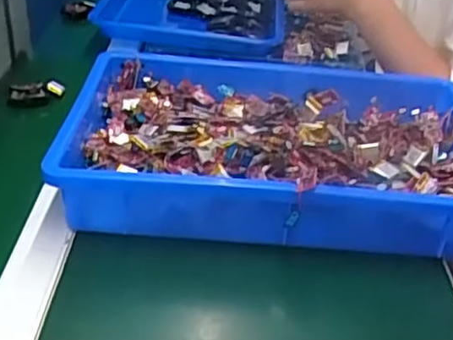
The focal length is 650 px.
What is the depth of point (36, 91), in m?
0.73
